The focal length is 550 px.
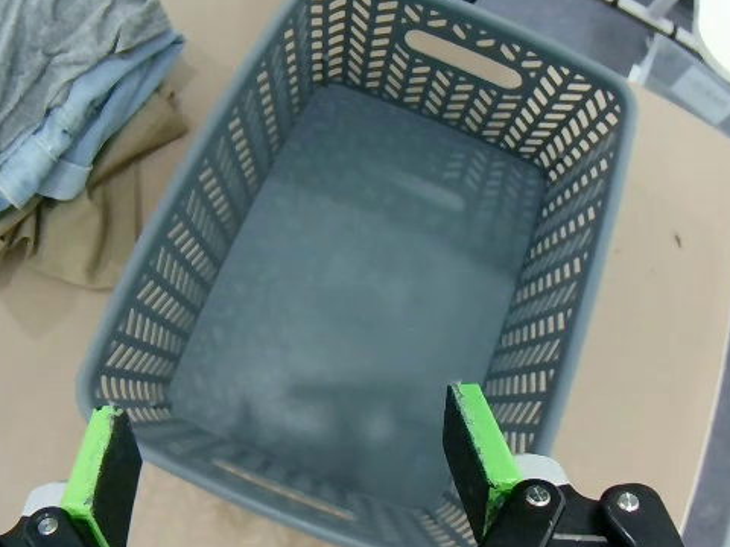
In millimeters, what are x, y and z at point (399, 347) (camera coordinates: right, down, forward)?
(24, 52, 386)

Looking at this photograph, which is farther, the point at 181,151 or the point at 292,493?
the point at 181,151

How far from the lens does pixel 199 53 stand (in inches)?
17.27

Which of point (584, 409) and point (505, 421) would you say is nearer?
point (505, 421)

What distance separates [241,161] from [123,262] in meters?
0.123

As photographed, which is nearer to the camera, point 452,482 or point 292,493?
point 292,493

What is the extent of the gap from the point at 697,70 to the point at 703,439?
1.306m

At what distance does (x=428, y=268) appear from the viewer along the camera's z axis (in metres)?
0.403

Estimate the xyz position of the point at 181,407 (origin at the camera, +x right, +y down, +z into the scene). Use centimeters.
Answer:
(-13.0, 9.4, 36.5)

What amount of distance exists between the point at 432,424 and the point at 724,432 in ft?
4.510

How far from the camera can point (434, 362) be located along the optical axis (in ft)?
1.264

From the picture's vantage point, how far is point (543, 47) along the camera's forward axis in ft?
1.047

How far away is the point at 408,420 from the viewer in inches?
14.69

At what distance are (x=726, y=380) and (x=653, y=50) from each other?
1001 mm

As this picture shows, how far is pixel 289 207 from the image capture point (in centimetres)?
40.7

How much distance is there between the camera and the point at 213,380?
0.372 metres

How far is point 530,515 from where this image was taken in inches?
3.49

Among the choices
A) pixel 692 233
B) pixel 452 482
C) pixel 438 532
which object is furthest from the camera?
pixel 692 233

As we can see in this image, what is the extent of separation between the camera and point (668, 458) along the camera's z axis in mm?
377

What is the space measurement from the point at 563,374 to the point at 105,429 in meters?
0.224

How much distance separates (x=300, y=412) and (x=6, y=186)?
0.255 m

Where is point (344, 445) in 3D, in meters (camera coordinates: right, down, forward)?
(-0.015, 0.119, 0.366)

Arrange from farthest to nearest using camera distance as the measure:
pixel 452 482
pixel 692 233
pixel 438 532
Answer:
pixel 692 233 > pixel 452 482 > pixel 438 532
